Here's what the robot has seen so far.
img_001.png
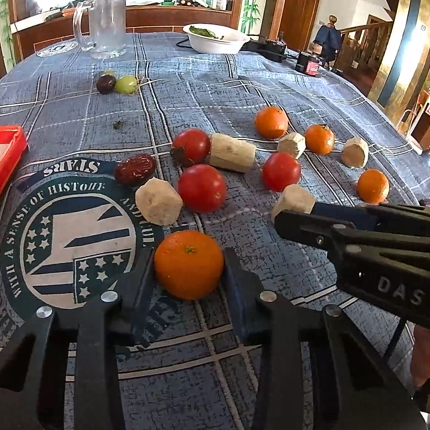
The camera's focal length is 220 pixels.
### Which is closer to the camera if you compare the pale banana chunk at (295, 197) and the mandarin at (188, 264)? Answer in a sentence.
It looks like the mandarin is nearer.

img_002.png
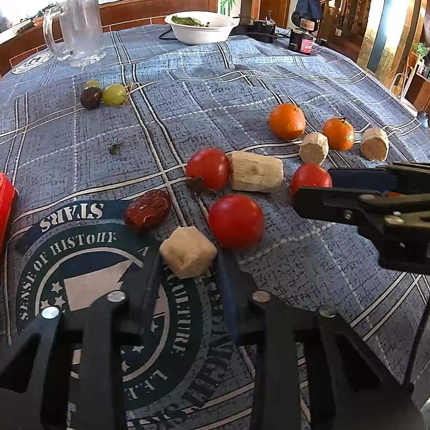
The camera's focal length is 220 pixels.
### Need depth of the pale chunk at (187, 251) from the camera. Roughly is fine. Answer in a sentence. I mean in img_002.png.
The pale chunk at (187, 251) sits about 11cm away.

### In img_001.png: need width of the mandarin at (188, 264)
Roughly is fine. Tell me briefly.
Best guess: 3cm.

